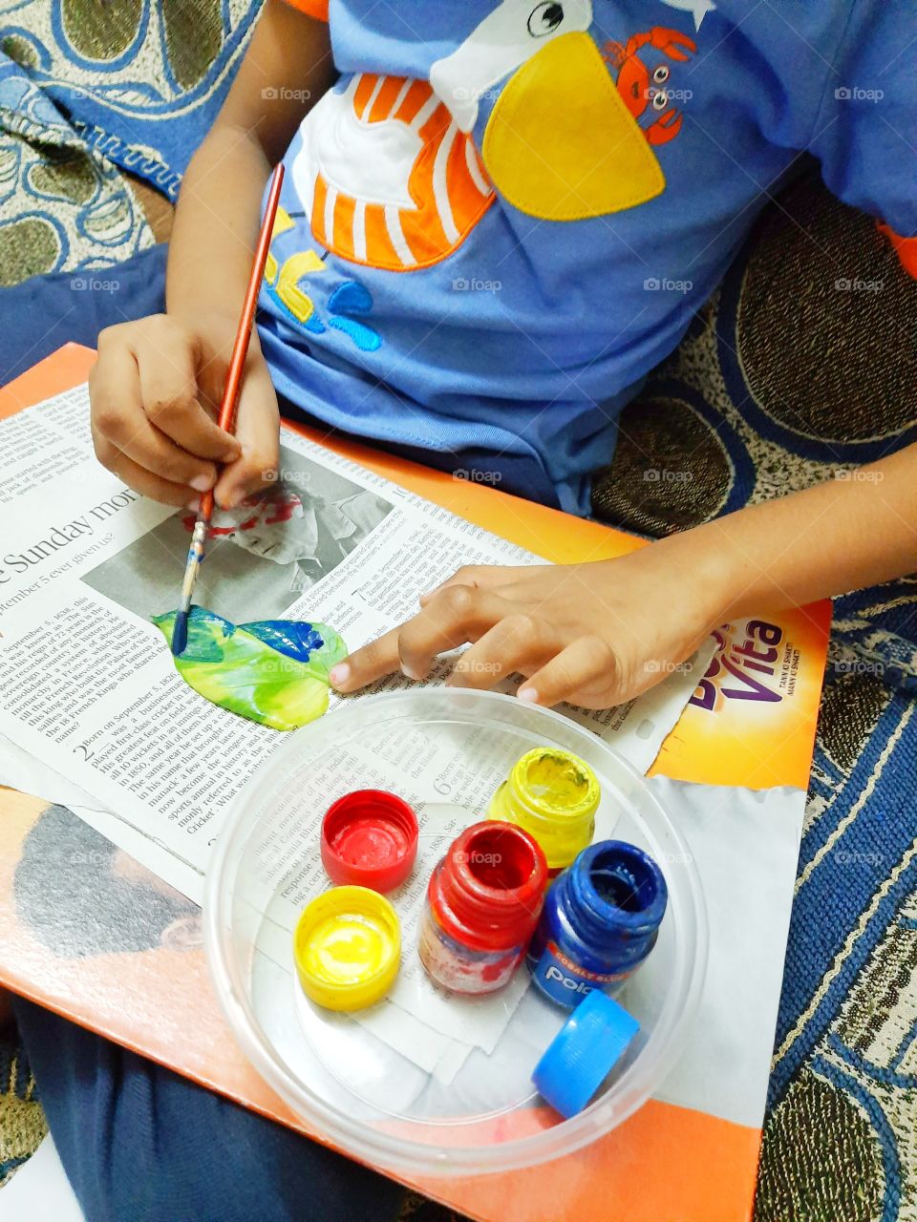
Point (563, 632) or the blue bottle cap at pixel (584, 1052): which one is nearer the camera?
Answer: The blue bottle cap at pixel (584, 1052).
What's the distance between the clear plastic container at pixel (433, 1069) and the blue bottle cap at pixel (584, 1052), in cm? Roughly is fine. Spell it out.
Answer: Four centimetres.
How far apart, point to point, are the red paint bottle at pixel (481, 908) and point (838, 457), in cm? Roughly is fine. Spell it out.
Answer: Twenty-six centimetres.
